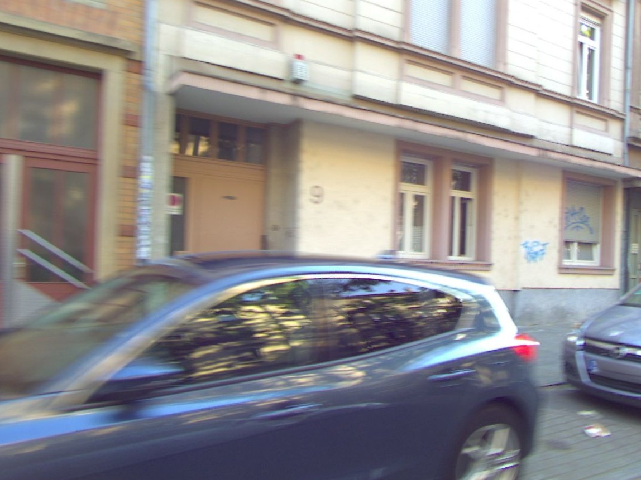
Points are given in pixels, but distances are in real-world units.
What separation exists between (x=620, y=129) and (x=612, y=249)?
2.77 meters

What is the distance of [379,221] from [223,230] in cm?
266

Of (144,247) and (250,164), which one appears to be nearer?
(144,247)

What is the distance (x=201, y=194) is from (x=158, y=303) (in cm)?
643

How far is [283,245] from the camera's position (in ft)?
29.0

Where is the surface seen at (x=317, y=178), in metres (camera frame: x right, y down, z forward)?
(-0.03, -0.94, 8.76)

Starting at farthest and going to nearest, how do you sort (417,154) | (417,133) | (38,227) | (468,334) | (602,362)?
(417,154) → (417,133) → (38,227) → (602,362) → (468,334)

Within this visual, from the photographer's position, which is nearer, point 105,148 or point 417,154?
point 105,148

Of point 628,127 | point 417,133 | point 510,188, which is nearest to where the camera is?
point 417,133

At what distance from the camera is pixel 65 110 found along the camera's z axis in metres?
7.01

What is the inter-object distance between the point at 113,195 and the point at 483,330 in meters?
5.40

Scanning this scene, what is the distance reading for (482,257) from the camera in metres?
10.7

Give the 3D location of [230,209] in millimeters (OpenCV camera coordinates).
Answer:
(-1407, -467, 8768)

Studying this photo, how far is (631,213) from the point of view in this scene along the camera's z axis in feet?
45.2

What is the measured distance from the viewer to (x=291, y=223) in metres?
8.66

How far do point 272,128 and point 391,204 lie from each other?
7.72ft

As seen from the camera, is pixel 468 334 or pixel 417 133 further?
pixel 417 133

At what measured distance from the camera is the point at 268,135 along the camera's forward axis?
29.3ft

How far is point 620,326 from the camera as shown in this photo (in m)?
5.22

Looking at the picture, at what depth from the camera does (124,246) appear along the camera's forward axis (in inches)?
286

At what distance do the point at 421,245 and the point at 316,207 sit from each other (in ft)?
8.66

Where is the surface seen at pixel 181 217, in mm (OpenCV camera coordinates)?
(-2096, -327, 8426)

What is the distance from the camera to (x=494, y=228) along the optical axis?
1092cm
